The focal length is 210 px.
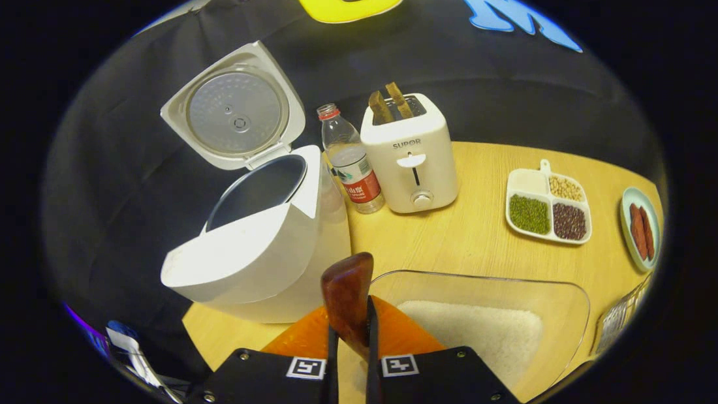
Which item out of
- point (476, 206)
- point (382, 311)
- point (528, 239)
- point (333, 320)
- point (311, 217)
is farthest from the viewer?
point (476, 206)

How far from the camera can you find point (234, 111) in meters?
0.274

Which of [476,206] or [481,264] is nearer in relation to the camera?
[481,264]

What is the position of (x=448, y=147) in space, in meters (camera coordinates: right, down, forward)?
(0.118, -0.083, 0.250)

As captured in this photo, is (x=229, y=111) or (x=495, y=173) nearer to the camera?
(x=229, y=111)

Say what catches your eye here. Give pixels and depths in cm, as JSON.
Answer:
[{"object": "worktop", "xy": [474, 235], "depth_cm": 27.2}, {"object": "wooden spoon", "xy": [347, 294], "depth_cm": 8.6}]

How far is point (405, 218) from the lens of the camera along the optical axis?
1.148ft

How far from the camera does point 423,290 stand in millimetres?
239

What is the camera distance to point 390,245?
0.321 metres

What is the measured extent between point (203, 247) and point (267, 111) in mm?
255

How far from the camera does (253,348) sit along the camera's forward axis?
24.2 cm

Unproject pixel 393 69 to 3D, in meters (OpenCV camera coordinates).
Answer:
(0.089, -0.372, 0.415)

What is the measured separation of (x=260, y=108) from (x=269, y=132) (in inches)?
2.15

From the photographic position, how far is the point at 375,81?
0.459 meters

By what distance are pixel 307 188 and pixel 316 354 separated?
0.625 ft

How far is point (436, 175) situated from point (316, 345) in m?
0.264

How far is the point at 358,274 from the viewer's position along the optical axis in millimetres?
89

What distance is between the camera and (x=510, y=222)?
244 mm
